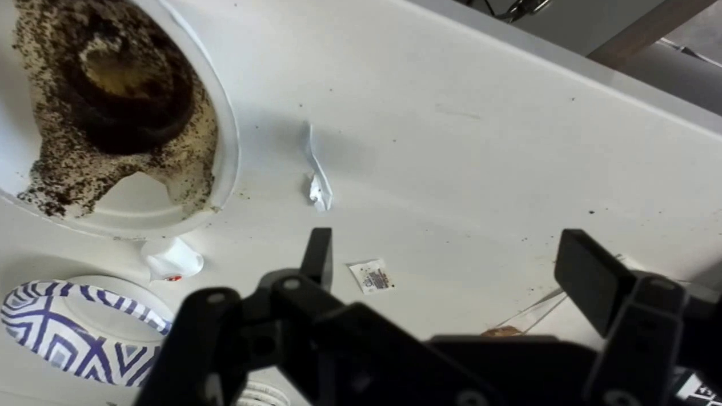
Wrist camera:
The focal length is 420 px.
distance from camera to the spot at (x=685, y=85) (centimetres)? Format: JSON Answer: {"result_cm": 26.9}
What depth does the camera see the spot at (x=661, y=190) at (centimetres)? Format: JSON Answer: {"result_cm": 25.4}
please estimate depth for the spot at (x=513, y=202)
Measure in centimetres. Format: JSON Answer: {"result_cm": 26.8}
